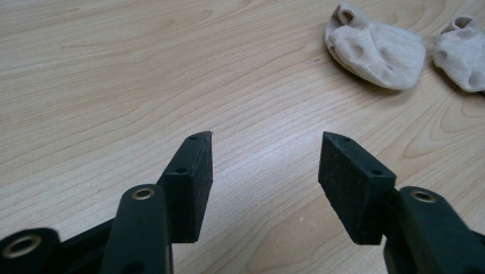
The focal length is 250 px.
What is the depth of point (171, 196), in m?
0.07
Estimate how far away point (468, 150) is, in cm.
17.7
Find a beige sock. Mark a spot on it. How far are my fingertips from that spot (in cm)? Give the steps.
Where the fingertips would meet: pixel (263, 153), depth ~ 11.4 cm
Beige sock: pixel (379, 50), depth ~ 21.0 cm
Forward = object depth - fingertip depth = 21.0 - 11.4 = 9.6 cm
Right of the fingertips ~ 10.7 cm
Down from the fingertips ~ -8.1 cm
Total distance = sqrt(forward**2 + right**2 + down**2) = sqrt(9.6**2 + 10.7**2 + (-8.1)**2) = 16.5 cm
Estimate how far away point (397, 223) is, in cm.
6.5
